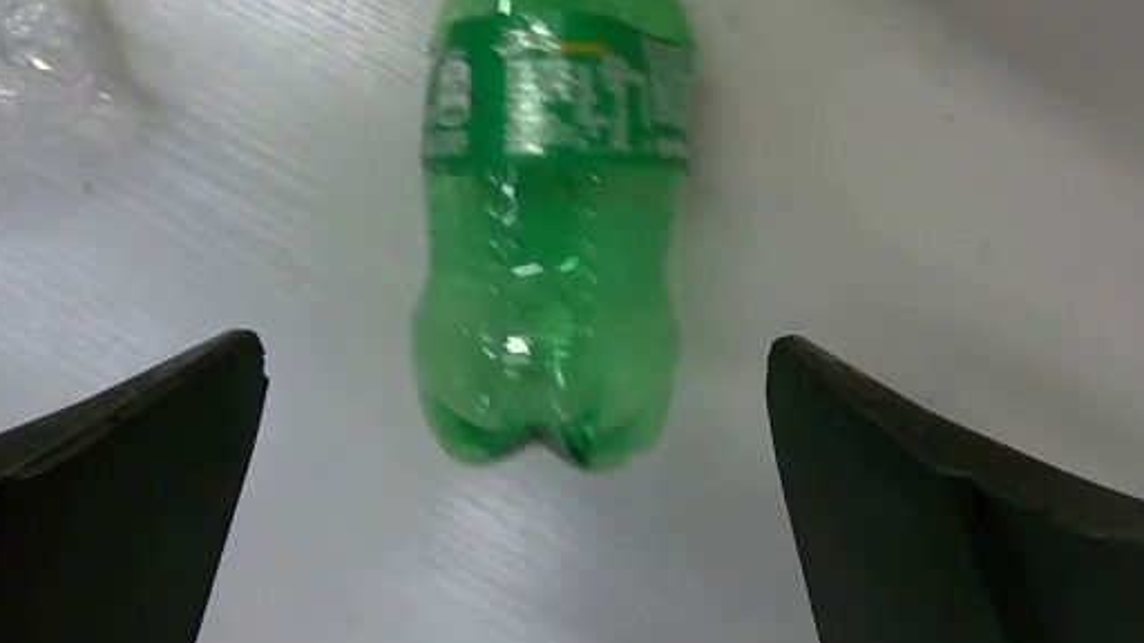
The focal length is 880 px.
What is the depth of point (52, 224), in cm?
23.6
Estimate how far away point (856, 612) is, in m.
0.106
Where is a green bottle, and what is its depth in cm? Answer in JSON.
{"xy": [561, 74], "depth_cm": 17.6}
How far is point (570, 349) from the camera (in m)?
0.187
